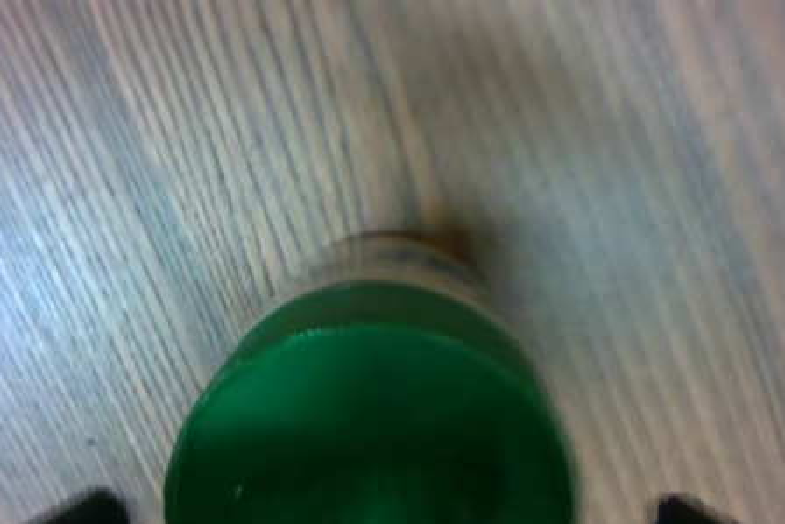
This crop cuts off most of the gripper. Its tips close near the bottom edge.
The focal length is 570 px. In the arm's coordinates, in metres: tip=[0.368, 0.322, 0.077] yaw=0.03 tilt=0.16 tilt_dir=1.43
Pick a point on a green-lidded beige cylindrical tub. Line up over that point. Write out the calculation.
Green-lidded beige cylindrical tub: at (368, 493)
Where the gripper would land: (400, 521)
Offset right in the image ≈ -0.005 m
Offset up in the image ≈ 0.008 m
Image right, in the arm's axes = (cos(yaw), sin(yaw)) = (cos(0.03), sin(0.03)) = (1.000, 0.030)
Image up, in the arm's axes = (-sin(yaw), cos(yaw)) = (-0.030, 1.000)
Move = offset right × image right + offset up × image up = -0.005 × (1.000, 0.030) + 0.008 × (-0.030, 1.000) = (-0.005, 0.008) m
New position = tip + move = (0.368, 0.322) + (-0.005, 0.008) = (0.363, 0.330) m
Distance to move = √((-0.005)² + 0.008²) = 0.009 m
Lined up to begin with (within 0.02 m)? 0.009 < 0.02, so yes
